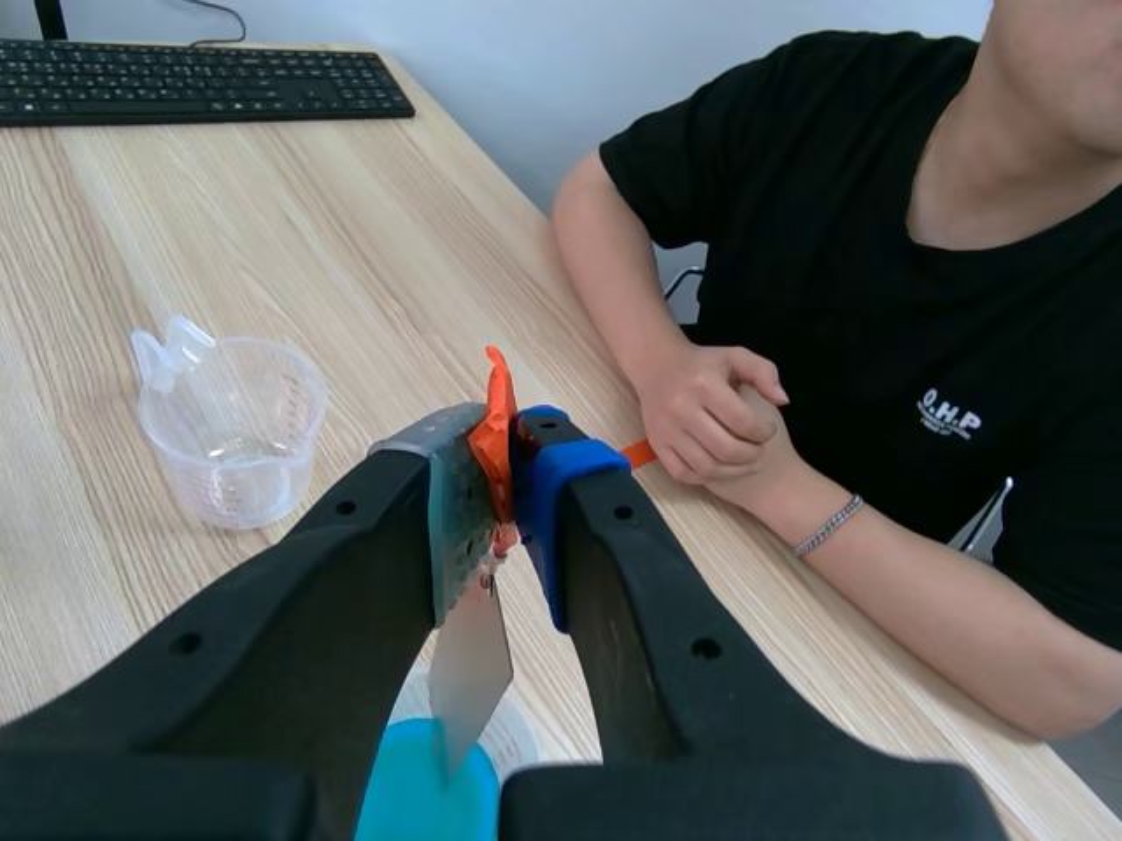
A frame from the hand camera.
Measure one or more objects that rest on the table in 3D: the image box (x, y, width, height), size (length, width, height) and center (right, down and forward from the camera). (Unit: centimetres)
clear plastic measuring cup: [131, 315, 195, 214]; [10.9, 9.2, 8.6]; [-19.3, 0.7, 41.0] cm

